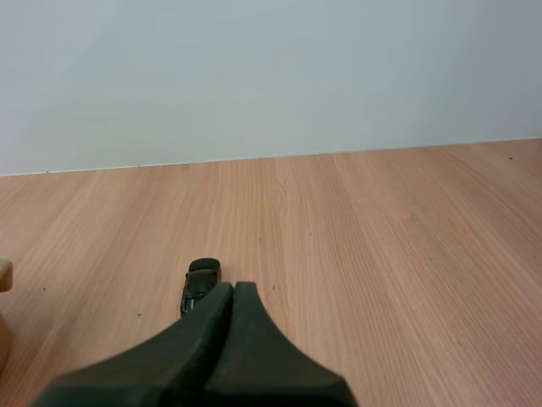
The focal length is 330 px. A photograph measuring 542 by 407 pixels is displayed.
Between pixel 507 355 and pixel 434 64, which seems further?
pixel 434 64

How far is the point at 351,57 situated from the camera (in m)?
0.415

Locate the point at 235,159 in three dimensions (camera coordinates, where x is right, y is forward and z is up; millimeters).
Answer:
(-57, 489, 70)

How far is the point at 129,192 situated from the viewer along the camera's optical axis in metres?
0.430

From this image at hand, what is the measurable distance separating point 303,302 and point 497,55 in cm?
41.3

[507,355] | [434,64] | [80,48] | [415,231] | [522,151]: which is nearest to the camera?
[507,355]

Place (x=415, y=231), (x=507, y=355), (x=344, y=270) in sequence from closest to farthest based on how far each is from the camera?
(x=507, y=355)
(x=344, y=270)
(x=415, y=231)

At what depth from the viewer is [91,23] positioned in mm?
377

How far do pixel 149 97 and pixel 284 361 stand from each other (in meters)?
0.440

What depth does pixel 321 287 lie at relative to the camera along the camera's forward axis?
28.4cm

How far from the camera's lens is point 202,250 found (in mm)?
331

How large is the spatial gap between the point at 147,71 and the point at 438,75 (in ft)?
1.244

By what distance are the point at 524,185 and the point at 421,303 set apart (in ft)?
0.819

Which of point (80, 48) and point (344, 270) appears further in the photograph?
point (80, 48)

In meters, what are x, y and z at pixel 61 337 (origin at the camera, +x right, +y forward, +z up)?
(-0.167, 0.256, -0.103)

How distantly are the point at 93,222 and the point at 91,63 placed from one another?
19.8cm

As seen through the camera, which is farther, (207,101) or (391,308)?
(207,101)

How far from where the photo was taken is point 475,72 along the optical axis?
0.434m

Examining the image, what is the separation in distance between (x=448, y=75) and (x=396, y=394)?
1.324ft

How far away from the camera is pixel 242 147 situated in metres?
0.480

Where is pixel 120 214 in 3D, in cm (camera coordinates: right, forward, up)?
(-18.1, 38.9, -1.0)

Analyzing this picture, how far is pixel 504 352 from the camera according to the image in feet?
0.744

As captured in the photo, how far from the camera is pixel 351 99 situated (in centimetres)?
44.7
